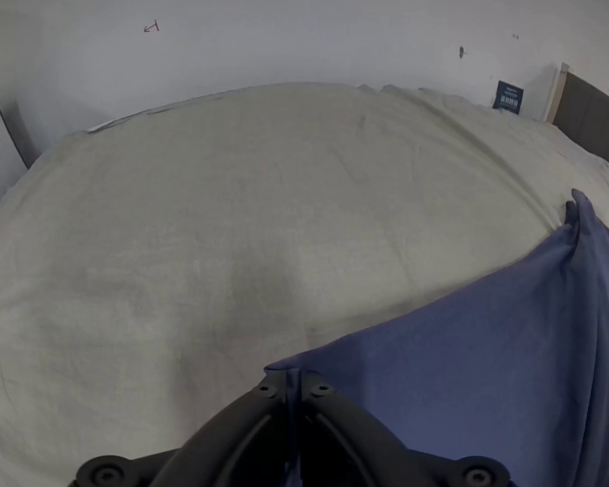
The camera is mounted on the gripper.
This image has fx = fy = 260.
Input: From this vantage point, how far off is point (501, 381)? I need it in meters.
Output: I'd say 0.13 m.
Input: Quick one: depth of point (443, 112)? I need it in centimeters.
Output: About 52 cm.
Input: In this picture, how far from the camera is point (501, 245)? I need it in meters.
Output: 0.23 m, roughly.
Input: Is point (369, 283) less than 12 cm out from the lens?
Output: No
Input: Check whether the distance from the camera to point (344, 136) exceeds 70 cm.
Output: No
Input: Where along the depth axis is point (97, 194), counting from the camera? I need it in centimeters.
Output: Somewhere near 29 cm.
